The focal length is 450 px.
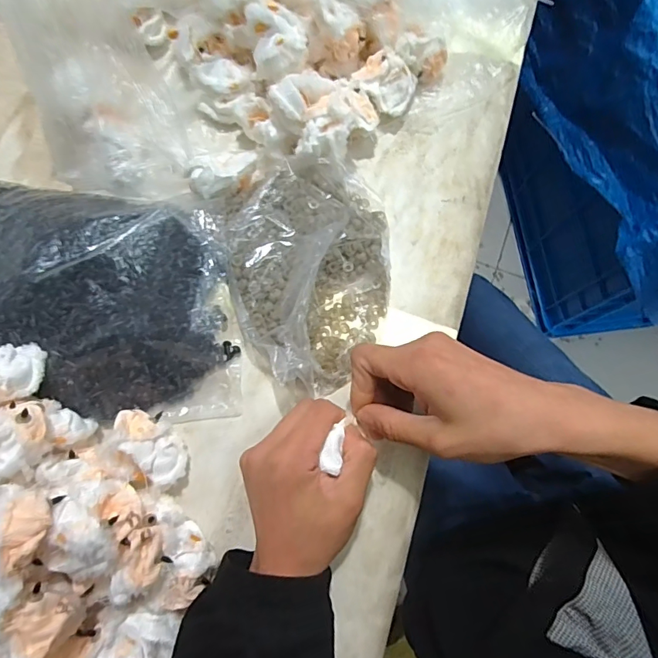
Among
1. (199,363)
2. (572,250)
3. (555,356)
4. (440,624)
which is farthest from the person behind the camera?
(572,250)

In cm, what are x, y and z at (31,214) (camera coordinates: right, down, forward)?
(-23.8, -9.2, 36.2)

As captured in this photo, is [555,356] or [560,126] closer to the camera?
[555,356]

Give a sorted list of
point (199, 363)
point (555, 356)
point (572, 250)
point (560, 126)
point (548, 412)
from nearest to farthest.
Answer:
point (548, 412), point (199, 363), point (555, 356), point (560, 126), point (572, 250)

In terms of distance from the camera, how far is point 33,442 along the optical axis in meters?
0.292

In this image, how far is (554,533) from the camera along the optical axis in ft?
1.322

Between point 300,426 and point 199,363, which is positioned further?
point 199,363

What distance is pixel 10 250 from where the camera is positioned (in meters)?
0.349

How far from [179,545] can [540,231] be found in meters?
1.020

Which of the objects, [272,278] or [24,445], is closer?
[24,445]

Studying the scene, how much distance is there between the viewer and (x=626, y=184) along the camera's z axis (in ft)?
2.477

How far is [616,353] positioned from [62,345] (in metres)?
1.156

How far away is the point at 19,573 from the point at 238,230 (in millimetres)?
271

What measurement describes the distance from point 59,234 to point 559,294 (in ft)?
3.220

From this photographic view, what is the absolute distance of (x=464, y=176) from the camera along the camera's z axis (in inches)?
16.14

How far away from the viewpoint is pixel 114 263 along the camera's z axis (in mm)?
344

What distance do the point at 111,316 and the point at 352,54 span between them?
0.304 m

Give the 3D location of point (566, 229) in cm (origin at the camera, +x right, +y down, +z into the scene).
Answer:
(50.0, -21.0, 95.0)

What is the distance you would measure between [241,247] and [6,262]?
0.580 feet

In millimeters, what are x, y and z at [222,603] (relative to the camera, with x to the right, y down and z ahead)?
(-66, 170, 280)

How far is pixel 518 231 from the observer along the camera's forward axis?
1.142 meters

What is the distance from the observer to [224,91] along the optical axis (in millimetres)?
406

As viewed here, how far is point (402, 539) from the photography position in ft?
1.097
